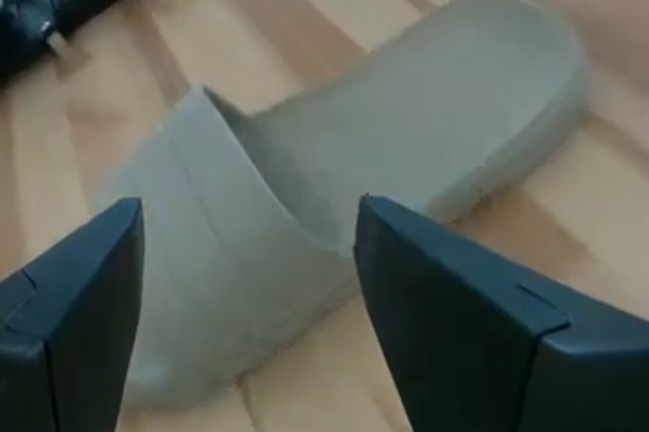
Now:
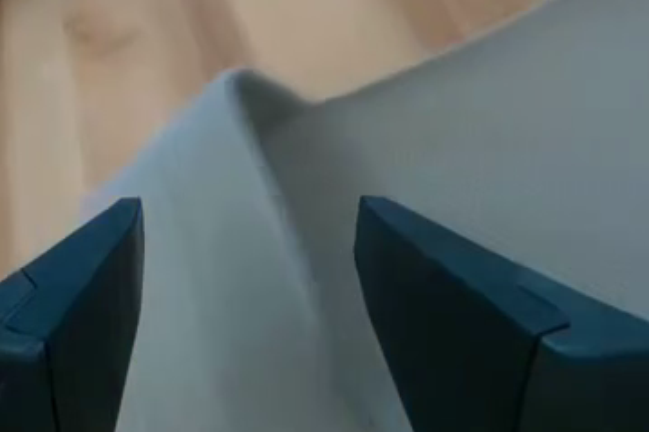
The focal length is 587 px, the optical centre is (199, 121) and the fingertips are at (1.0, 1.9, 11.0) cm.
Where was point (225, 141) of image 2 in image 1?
[212, 139]
